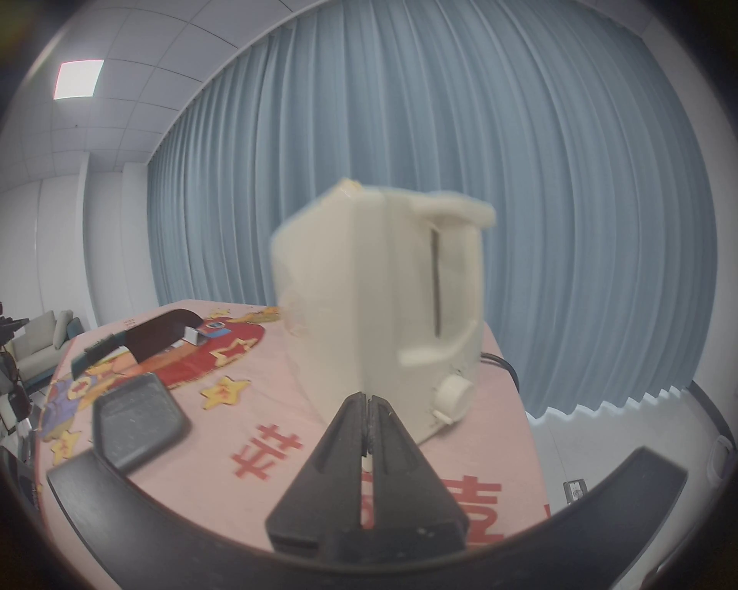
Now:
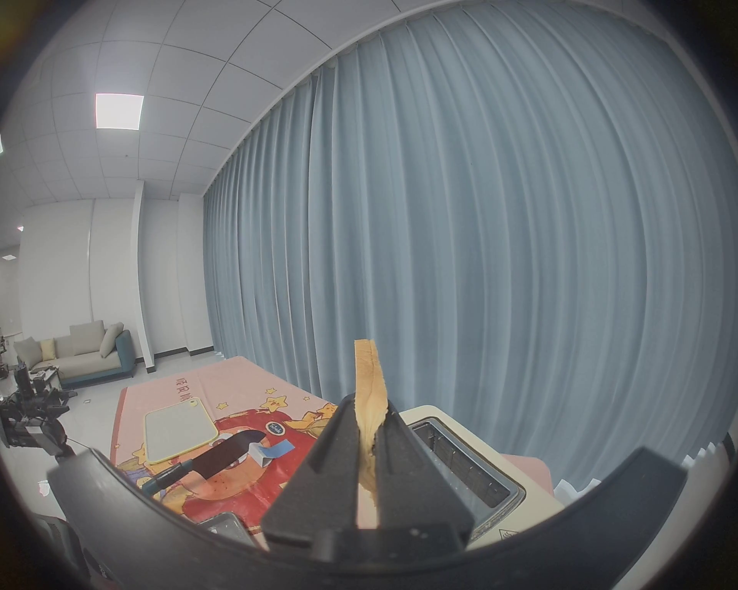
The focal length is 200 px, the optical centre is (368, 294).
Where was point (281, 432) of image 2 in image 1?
[221, 326]
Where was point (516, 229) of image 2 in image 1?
[446, 161]
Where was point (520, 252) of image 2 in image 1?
[449, 180]
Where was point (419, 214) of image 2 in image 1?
[360, 153]
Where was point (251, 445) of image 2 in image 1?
[187, 330]
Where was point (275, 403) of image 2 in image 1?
[218, 314]
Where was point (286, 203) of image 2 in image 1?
[234, 155]
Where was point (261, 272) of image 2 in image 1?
[208, 228]
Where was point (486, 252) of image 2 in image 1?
[419, 182]
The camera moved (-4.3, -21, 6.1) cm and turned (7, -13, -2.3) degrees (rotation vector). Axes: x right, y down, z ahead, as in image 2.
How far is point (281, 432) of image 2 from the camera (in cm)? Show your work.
Same point in image 1: (221, 326)
Lens distortion: too large to triangulate
Estimated depth ≈ 38.5 cm
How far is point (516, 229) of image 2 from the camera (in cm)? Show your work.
Same point in image 1: (446, 161)
Lens distortion: too large to triangulate
Estimated depth ≈ 60.1 cm
